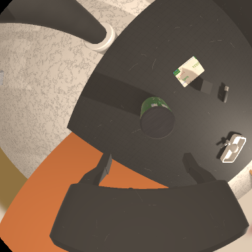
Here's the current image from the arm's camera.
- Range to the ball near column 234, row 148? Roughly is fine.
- 11 inches
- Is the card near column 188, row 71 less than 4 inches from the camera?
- no
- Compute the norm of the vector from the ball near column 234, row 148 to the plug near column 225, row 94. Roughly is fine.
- 9 inches
